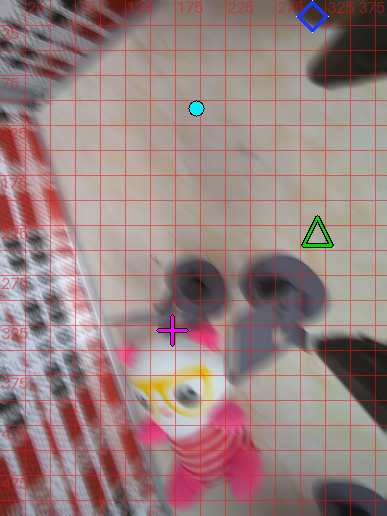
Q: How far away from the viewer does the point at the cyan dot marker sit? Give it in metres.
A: Around 0.277 m.
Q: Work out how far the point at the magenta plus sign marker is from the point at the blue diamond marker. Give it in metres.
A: Somewhere around 0.343 m.
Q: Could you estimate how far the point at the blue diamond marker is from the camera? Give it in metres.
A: I'd say 0.200 m.
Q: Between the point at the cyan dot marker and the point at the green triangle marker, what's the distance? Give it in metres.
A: The distance is about 0.185 m.
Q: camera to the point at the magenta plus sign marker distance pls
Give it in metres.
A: That's 0.318 m.
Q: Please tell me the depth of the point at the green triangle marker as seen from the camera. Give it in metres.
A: About 0.267 m.
